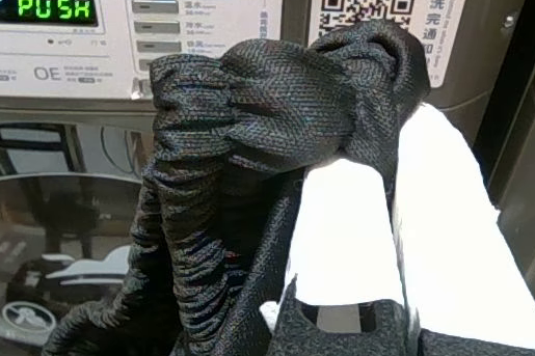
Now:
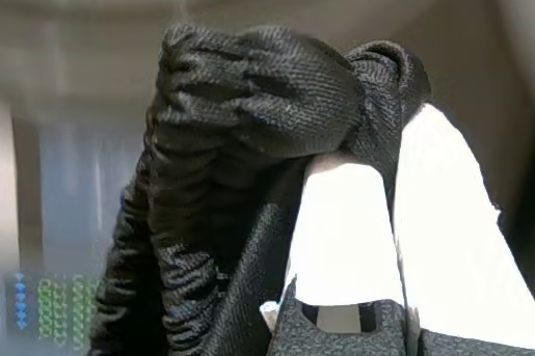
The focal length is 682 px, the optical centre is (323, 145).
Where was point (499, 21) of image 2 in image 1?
out of view
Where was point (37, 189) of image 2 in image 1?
out of view
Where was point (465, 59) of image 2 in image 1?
out of view
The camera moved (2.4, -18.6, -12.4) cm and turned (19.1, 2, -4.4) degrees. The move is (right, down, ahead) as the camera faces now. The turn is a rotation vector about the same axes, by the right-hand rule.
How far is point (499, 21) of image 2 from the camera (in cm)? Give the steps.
Same point in image 1: out of view, so can't triangulate
Estimated depth ~ 40.8 cm
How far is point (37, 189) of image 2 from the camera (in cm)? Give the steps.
Same point in image 1: out of view, so can't triangulate
Estimated depth ~ 43.4 cm
